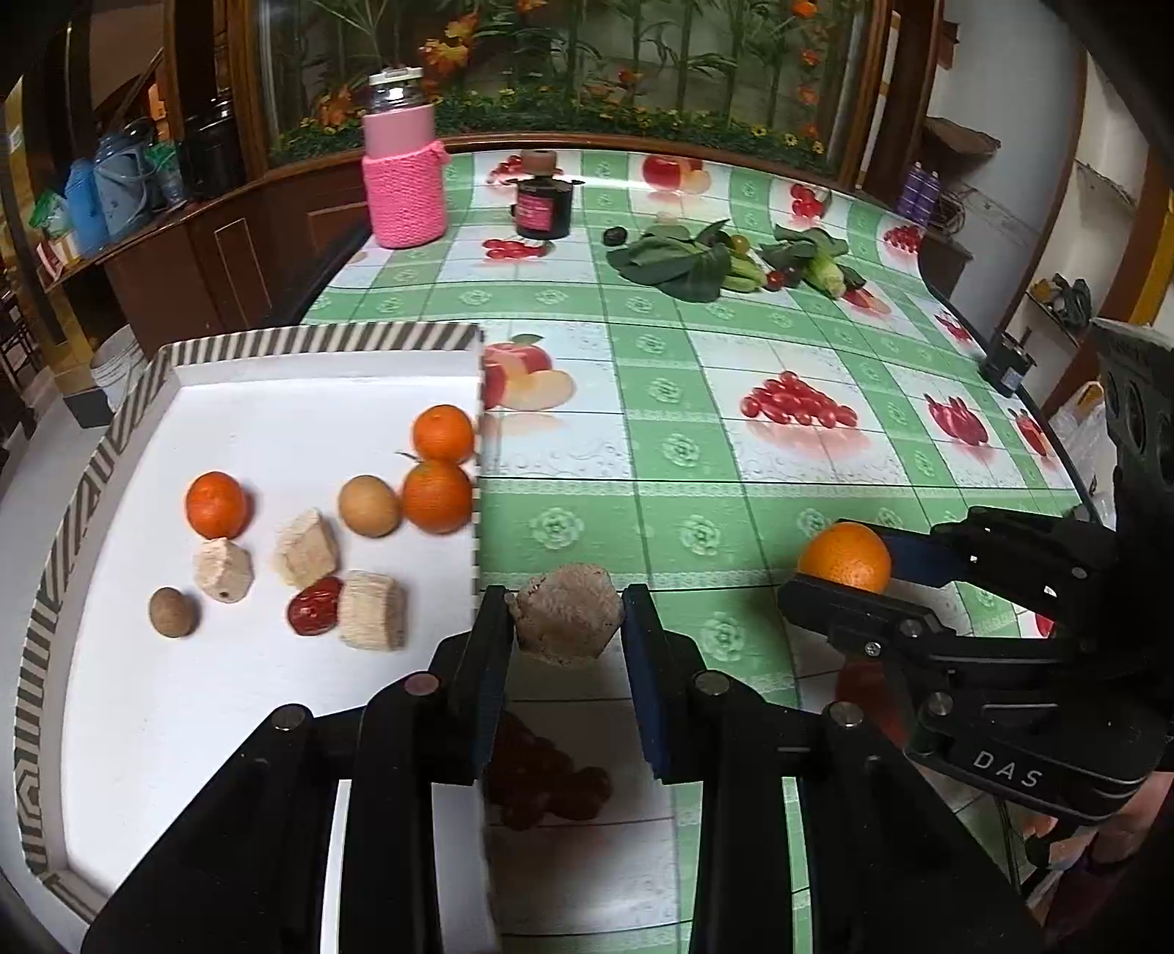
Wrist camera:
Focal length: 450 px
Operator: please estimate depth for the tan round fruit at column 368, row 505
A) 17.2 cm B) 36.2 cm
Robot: A
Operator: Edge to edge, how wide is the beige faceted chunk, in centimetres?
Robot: 2.7 cm.
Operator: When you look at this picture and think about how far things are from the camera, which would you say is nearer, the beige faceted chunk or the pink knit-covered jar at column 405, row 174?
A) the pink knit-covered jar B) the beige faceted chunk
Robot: B
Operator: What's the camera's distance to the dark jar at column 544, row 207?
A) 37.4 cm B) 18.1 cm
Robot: A
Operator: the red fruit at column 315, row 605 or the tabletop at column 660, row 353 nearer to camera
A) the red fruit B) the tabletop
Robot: A
